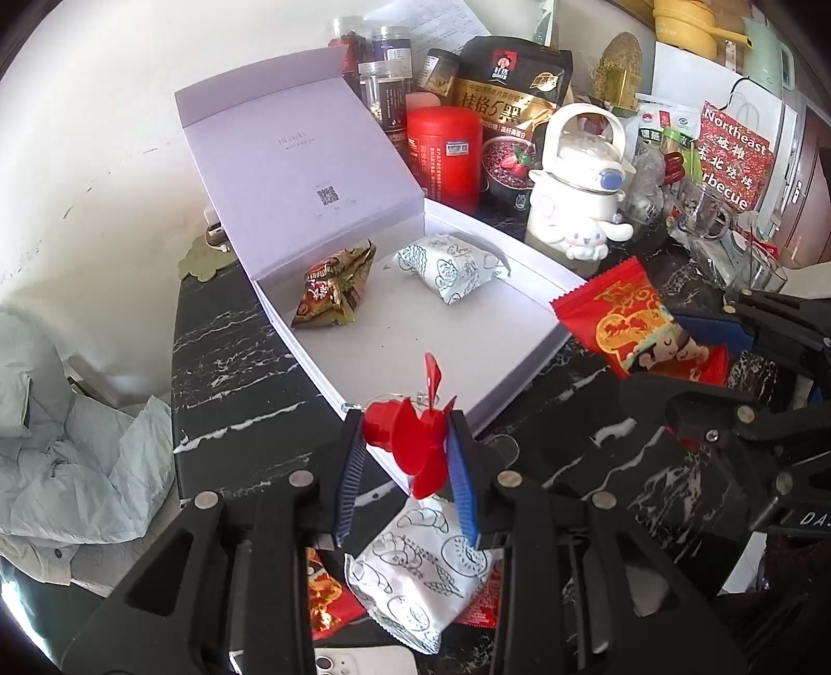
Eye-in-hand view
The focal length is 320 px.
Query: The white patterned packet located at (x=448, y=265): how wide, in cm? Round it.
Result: About 8 centimetres, judging by the image.
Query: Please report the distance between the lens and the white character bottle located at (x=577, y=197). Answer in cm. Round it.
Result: I'd say 25 centimetres.
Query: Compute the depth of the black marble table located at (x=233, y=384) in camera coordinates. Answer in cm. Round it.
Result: That's 27 centimetres.
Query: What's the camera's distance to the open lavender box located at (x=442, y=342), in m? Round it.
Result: Looks like 0.29 metres.
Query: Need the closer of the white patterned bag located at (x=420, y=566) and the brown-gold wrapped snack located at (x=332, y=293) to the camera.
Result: Going with the white patterned bag.
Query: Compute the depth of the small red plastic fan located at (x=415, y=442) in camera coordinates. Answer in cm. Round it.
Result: Maybe 10 centimetres.
